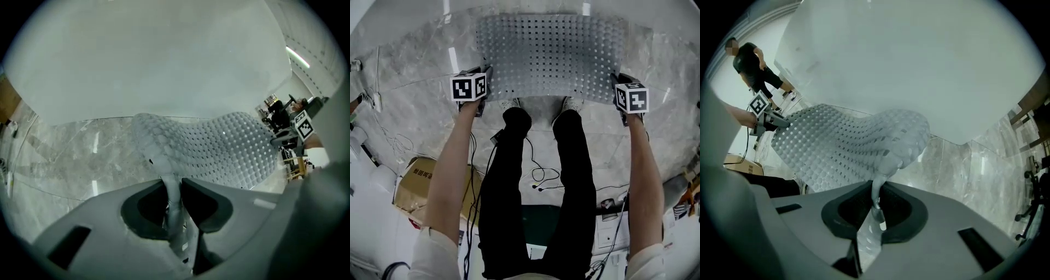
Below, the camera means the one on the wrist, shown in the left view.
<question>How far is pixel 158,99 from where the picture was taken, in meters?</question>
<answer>It's roughly 0.314 meters from the lens.</answer>
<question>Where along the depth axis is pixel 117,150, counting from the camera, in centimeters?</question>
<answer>It's roughly 27.7 centimeters from the lens.</answer>
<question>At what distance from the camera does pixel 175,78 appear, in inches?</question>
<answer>I'd say 9.7 inches.</answer>
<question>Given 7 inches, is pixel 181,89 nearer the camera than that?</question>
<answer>No.</answer>
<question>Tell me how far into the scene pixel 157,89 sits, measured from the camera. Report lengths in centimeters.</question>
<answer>Pixel 157,89 sits about 27.5 centimeters away.</answer>
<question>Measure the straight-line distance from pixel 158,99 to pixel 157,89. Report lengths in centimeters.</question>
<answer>approx 4.5 centimeters</answer>
